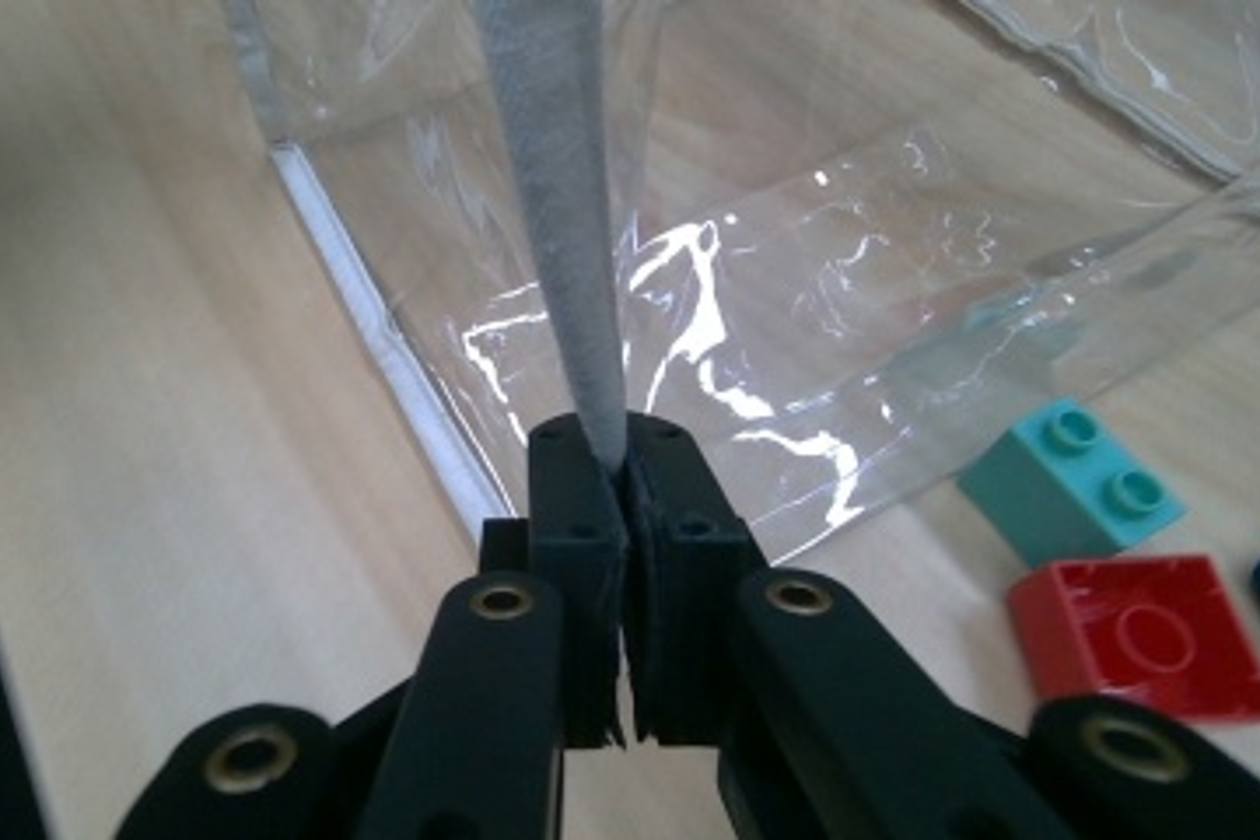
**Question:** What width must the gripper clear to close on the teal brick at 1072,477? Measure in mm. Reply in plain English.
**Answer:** The teal brick at 1072,477 is roughly 31 millimeters across.

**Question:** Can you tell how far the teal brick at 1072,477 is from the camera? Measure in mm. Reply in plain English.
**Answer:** The depth of the teal brick at 1072,477 is 161 millimeters.

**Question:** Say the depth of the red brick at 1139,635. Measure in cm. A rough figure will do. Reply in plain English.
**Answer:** Measured from the camera, the red brick at 1139,635 is 16 centimeters away.

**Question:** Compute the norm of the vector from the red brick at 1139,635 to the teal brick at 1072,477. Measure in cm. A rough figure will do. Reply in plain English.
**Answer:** The direct distance between the red brick at 1139,635 and the teal brick at 1072,477 works out to 4 centimeters.

